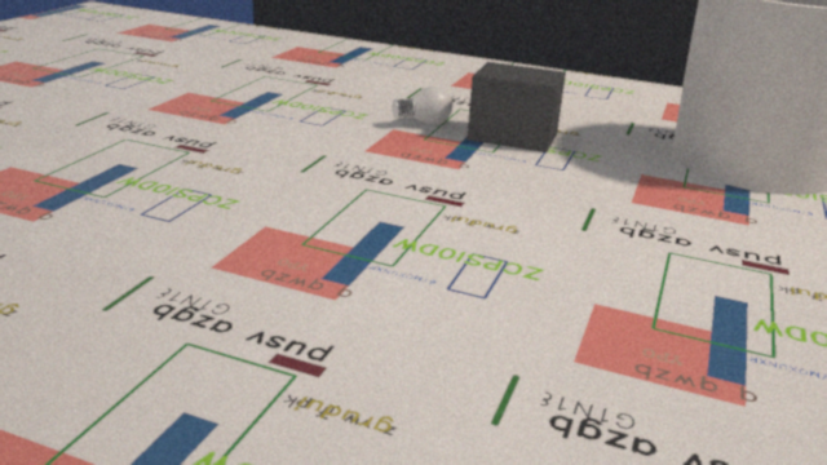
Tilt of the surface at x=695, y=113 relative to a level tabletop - 88 deg
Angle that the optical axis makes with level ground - 27 deg
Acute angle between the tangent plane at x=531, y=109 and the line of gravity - 0 deg
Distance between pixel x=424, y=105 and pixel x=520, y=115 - 63 millimeters
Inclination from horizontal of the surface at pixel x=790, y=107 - 88 deg
